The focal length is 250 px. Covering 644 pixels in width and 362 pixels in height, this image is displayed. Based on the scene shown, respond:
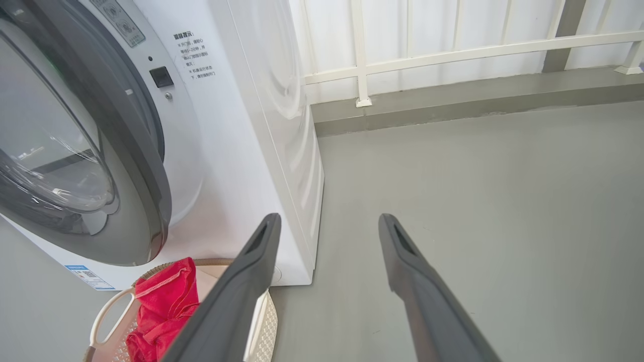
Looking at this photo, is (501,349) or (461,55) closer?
(501,349)

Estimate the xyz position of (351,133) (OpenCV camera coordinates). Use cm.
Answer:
(14.1, -21.3, 115.5)

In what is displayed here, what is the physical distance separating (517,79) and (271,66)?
1.278 m

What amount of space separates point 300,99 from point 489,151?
2.278 feet

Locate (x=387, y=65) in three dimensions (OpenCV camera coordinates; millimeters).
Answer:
(289, -508, 1090)

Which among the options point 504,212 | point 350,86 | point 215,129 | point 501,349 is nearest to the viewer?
point 215,129

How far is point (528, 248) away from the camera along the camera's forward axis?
1.758ft

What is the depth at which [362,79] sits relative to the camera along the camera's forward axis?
3.657 ft

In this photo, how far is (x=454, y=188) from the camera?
741 mm

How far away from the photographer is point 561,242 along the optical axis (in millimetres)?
529

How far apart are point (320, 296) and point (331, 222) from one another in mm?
224

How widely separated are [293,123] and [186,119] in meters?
0.232

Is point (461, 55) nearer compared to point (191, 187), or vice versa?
point (191, 187)

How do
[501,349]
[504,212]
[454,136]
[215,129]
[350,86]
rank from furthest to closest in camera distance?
[350,86], [454,136], [504,212], [501,349], [215,129]

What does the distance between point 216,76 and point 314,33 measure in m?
0.953

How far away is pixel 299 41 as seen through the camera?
1.088 meters

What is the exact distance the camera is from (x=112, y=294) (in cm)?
64.2

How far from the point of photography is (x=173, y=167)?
1.284ft

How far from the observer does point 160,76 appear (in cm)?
30.6

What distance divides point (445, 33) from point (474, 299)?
1.082 m

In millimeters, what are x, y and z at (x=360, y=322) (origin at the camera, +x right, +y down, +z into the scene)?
(75, 278, 476)

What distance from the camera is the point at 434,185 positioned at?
0.769 m

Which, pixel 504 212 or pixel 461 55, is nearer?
pixel 504 212
